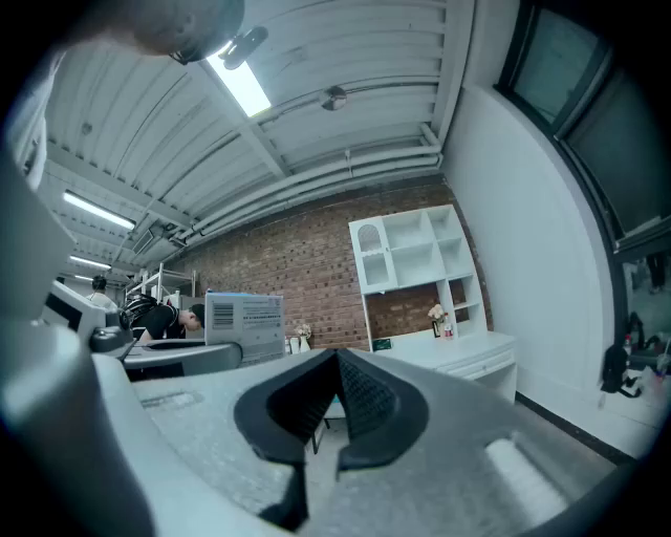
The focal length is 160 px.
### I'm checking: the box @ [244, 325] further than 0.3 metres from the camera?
no

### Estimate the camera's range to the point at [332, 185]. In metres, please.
Depth: 1.77 metres.

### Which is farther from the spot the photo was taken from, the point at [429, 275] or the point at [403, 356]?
The point at [429, 275] is further.

